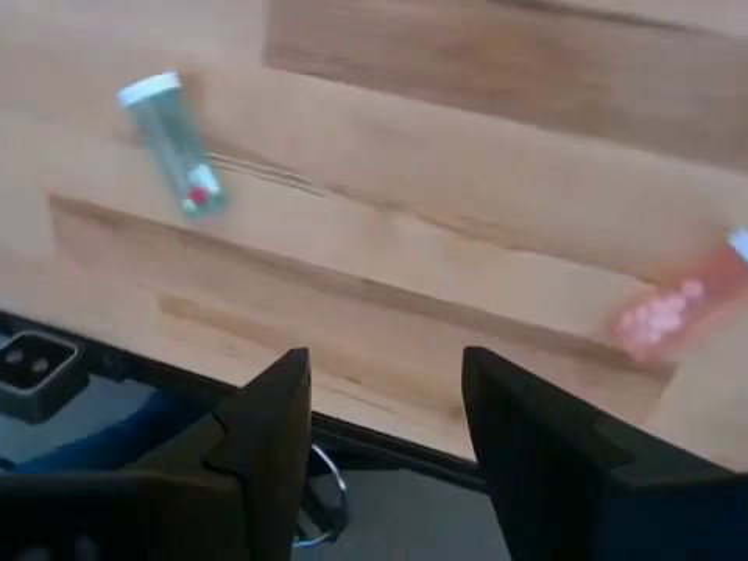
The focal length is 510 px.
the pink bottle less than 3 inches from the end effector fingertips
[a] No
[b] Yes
[a] No

